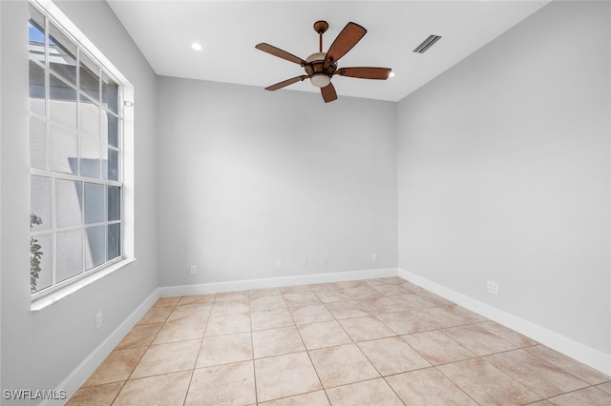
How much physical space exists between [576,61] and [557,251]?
5.39 ft

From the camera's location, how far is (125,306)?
246cm

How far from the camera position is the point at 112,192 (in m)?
2.46

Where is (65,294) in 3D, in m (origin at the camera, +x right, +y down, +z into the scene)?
(-1.57, 0.60, 1.60)

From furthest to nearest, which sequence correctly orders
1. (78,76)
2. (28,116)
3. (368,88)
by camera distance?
(368,88) → (78,76) → (28,116)

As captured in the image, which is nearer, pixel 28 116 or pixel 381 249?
pixel 28 116

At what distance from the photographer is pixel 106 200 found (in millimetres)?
2332

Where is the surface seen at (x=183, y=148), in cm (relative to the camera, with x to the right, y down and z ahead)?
(-174, -79, 351)

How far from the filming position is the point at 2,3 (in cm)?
118

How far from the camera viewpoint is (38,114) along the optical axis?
1.51 m

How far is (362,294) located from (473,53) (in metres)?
3.39

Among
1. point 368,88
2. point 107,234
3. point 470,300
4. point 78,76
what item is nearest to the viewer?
point 78,76

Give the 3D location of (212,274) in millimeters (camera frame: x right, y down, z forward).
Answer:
(-1371, 1048, 3609)

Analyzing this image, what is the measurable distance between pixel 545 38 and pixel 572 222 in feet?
5.59

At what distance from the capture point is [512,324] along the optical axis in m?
2.56

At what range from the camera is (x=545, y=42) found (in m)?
2.27

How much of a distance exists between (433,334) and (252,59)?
12.2 ft

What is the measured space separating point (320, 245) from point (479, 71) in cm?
311

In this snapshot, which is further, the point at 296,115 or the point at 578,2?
the point at 296,115

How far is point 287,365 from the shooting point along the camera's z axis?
6.57 feet

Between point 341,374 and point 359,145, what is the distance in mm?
3349

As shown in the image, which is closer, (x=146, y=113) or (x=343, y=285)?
(x=146, y=113)

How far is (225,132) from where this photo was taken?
3.64m
